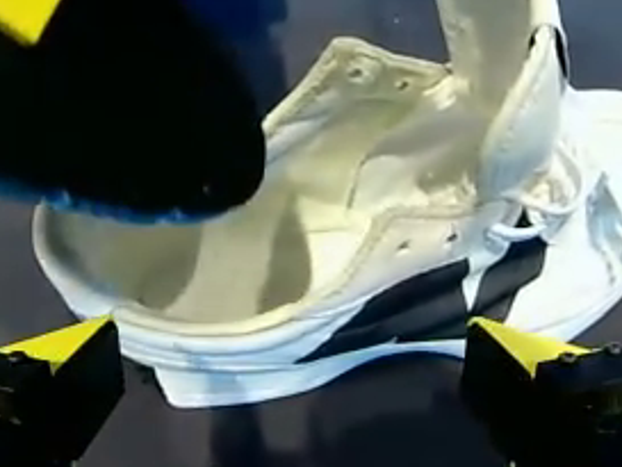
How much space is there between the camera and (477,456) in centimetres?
18.9

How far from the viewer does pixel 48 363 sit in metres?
0.076

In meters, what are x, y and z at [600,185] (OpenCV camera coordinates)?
(0.104, -0.013, 0.151)

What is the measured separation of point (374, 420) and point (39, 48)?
19.3cm

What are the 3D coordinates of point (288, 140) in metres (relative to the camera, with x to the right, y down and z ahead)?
(-0.008, -0.033, 0.170)

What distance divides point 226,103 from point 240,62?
0.228 meters

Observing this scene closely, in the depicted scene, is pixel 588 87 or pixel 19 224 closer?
pixel 588 87

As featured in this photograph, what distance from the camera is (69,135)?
0.236ft

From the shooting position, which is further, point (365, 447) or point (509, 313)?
point (365, 447)

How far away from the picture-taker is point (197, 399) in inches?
8.28

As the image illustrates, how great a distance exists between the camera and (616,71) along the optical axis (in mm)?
264

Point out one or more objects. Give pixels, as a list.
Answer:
- shoe [438, 203]

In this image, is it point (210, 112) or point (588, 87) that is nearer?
point (210, 112)

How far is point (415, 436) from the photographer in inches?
7.82

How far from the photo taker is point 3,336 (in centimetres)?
24.7

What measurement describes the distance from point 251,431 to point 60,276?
4.77 inches

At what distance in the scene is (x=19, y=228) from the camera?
0.927 ft

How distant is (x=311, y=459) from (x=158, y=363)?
8.1cm
